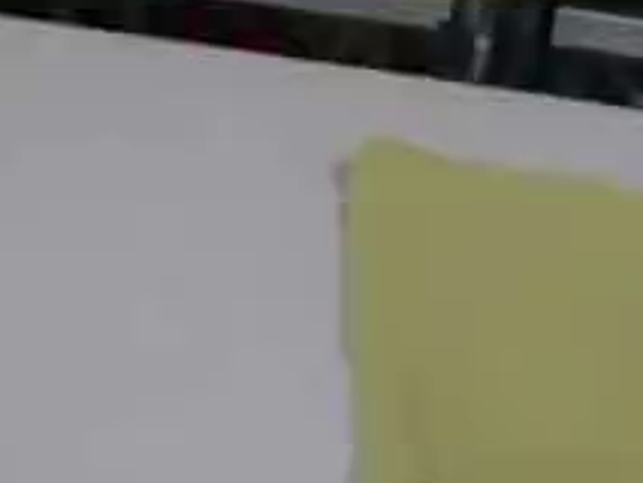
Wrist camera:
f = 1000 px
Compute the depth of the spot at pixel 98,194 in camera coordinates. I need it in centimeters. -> About 40cm
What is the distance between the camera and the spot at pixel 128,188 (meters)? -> About 0.41m
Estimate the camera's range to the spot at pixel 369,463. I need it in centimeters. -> About 27cm
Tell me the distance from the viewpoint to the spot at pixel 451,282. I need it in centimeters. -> About 38cm
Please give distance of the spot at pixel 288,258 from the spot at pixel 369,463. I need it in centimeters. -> About 12cm
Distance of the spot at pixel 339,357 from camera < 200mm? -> No
